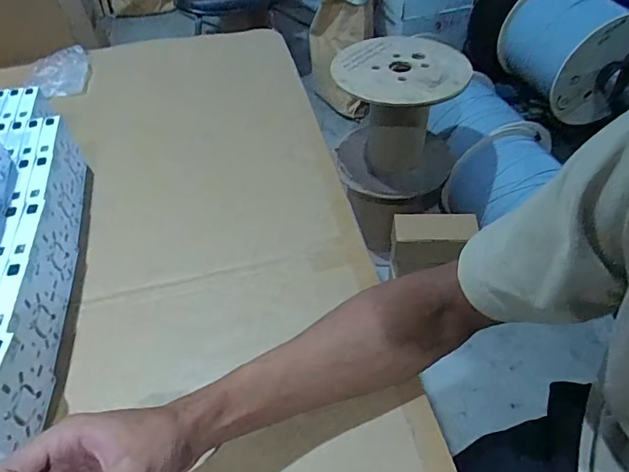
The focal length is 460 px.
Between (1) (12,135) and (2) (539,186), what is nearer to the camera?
(1) (12,135)

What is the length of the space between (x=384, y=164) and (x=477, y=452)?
0.851 metres

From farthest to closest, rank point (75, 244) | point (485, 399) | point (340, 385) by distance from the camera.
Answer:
point (485, 399)
point (75, 244)
point (340, 385)

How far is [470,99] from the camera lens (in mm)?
1468

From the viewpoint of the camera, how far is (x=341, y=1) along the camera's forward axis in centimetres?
173.3

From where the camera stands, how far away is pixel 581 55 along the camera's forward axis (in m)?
1.302

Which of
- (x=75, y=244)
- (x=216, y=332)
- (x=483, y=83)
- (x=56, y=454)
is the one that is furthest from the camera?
(x=483, y=83)

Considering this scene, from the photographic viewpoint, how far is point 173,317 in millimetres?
495

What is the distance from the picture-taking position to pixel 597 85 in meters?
1.366

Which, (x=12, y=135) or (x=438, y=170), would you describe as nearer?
(x=12, y=135)

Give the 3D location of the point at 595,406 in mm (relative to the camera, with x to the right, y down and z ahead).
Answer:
(261, 158, 427)

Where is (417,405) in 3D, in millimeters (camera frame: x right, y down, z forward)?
(93, 153, 416)

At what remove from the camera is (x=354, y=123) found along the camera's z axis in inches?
76.76

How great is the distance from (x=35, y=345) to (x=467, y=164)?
1.167 meters

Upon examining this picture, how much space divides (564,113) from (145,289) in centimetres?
138.5

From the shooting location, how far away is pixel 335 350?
1.257 feet

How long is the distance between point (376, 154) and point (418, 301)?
0.864 meters

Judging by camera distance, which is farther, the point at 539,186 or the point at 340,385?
the point at 539,186

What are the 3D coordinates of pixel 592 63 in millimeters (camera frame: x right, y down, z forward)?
(794, -491, 1313)

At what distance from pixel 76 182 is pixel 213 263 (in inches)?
9.37

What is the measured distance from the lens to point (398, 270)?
1.200 meters

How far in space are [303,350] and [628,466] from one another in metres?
0.294

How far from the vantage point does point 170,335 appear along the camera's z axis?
0.483m
